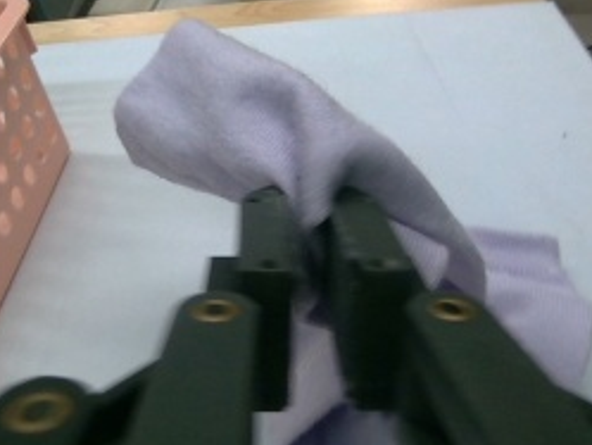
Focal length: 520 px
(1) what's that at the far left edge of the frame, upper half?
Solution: It's a pink plastic basket with holes in its side.
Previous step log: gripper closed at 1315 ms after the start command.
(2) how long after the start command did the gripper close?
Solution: 1315 ms
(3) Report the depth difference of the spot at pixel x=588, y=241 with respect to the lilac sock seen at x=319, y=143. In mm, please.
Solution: 98 millimeters
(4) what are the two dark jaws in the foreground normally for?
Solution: They're for pinching and holding objects so they can be picked up and moved.
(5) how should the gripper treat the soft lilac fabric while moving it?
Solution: Keep a firm but gentle pinch and lift it clear of the table so it doesn't drag or snag.
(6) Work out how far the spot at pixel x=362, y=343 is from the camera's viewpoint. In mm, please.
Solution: 80 millimeters
